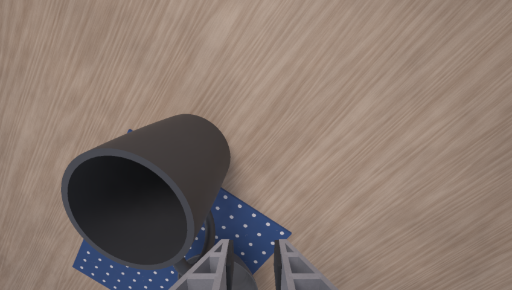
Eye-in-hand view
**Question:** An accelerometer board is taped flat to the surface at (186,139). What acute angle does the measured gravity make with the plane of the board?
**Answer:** Approx. 3 degrees

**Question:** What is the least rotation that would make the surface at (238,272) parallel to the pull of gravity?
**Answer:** Approx. 90 degrees

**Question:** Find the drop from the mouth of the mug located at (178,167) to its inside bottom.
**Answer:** Approx. 10.0 centimetres

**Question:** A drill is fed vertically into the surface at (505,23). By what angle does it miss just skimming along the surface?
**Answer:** Approx. 90 degrees

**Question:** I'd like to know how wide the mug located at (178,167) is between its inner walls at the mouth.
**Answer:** Approx. 8.4 centimetres

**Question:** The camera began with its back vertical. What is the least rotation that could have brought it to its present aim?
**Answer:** Approx. 66 degrees

